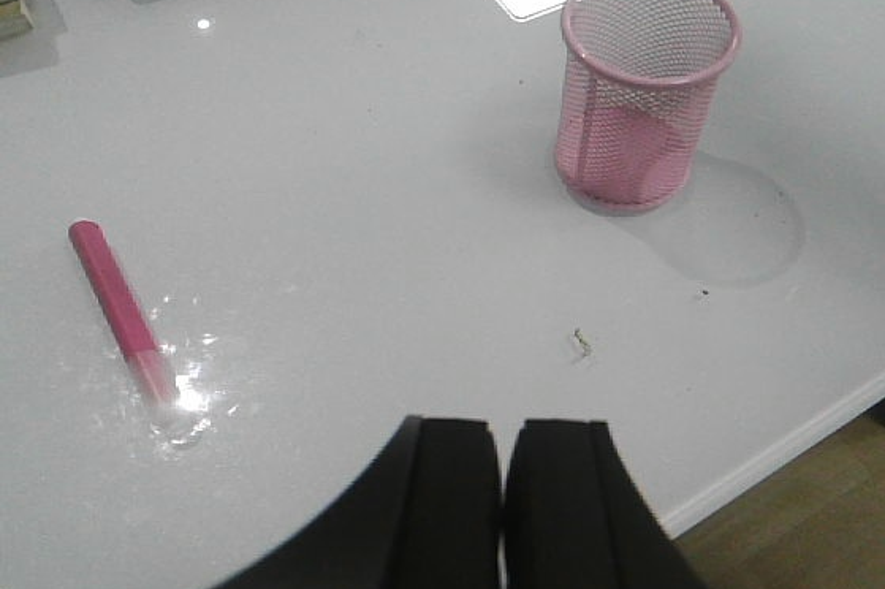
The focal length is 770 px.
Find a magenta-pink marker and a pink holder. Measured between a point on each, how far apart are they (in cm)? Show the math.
Magenta-pink marker: at (121, 311), depth ≈ 39.1 cm
Pink holder: at (649, 86), depth ≈ 36.2 cm
Offset across the image ≈ 28.0 cm
Depth offset = 39.1 - 36.2 = 2.9 cm
Straight-line distance = sqrt(offset across the image^2 + depth offset^2) = sqrt(28.0^2 + 2.9^2) = 28.1 cm
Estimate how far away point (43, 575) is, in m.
0.334
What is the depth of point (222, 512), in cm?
35.1
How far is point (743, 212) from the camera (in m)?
0.450
